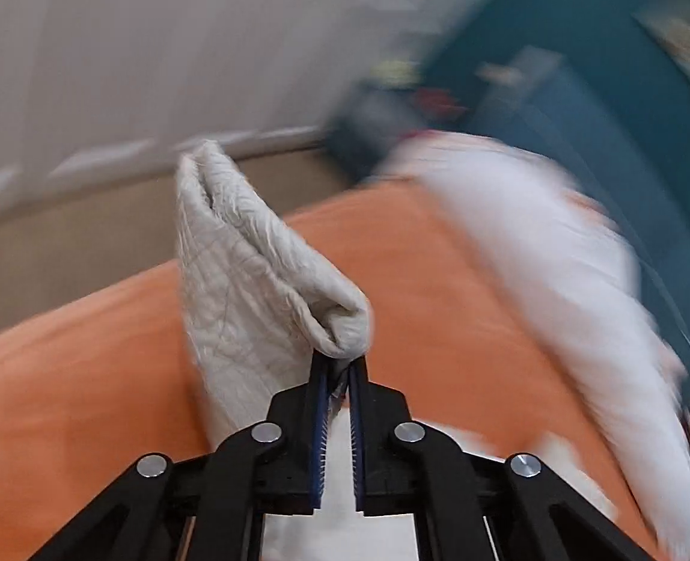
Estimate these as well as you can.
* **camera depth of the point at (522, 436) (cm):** 49
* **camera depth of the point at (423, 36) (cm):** 136
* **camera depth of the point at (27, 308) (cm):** 60
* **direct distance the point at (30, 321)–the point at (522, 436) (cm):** 61
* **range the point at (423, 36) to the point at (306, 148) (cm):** 74
